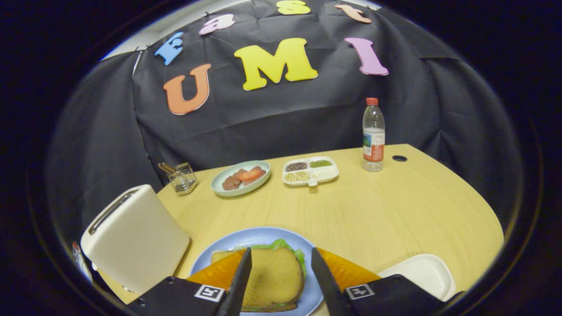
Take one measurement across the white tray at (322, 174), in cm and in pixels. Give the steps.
Actual size: about 16.3 cm
Edge pixels: (282, 176), (337, 167)
Apparent size = sqrt((337 - 282)^2 + (176 - 167)^2) = 56 px
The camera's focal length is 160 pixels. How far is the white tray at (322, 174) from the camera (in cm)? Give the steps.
Distance = focal length * actual size / apparent size = 160 * 16.3 / 56 = 46.6 cm
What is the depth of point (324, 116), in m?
0.660
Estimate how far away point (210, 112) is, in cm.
65.3
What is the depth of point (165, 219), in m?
0.212
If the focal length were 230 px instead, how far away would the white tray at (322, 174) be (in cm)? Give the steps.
Distance = focal length * actual size / apparent size = 230 * 16.3 / 56 = 66.9 cm
